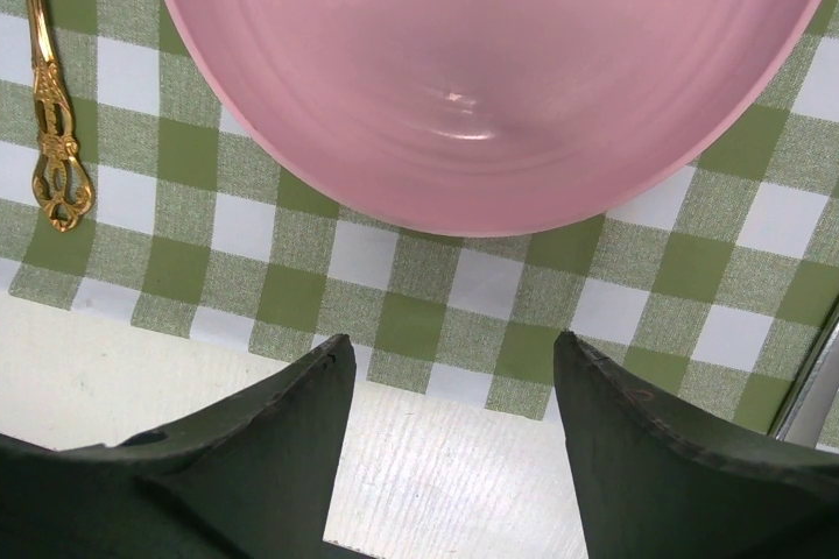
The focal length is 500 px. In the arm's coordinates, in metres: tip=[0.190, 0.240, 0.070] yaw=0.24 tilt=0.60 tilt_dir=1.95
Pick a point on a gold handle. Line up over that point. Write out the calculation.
Gold handle: pixel (62, 179)
Going straight down, the gripper lands at: (468, 292)
Gap right in the picture ~ -0.159 m
Gap up in the picture ~ 0.043 m
Picture right, in the arm's axes = (cos(yaw), sin(yaw)) = (cos(0.24), sin(0.24)) = (0.971, 0.238)
Picture up, in the arm's axes = (-sin(yaw), cos(yaw)) = (-0.238, 0.971)
Move = gap right * picture right + gap up * picture up = -0.159 * (0.971, 0.238) + 0.043 * (-0.238, 0.971) = (-0.165, 0.004) m
Target = tip + move = (0.190, 0.240) + (-0.165, 0.004) = (0.025, 0.244) m
Length of the move = sqrt((-0.165)**2 + 0.004**2) = 0.165 m
Already lined up (within 0.02 m)? 0.165 >= 0.02, so no
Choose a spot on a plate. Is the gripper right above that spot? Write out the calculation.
Plate: pixel (481, 117)
Going straight down, the gripper lands at: (468, 292)
Gap right in the picture ~ 0.005 m
Gap up in the picture ~ 0.065 m
Picture right, in the arm's axes = (cos(yaw), sin(yaw)) = (cos(0.24), sin(0.24)) = (0.971, 0.238)
Picture up, in the arm's axes = (-sin(yaw), cos(yaw)) = (-0.238, 0.971)
Move = gap right * picture right + gap up * picture up = 0.005 * (0.971, 0.238) + 0.065 * (-0.238, 0.971) = (-0.011, 0.064) m
Target = tip + move = (0.190, 0.240) + (-0.011, 0.064) = (0.179, 0.304) m
Length of the move = sqrt((-0.011)**2 + 0.064**2) = 0.065 m
Lined up (within 0.02 m)? 0.065 >= 0.02, so no
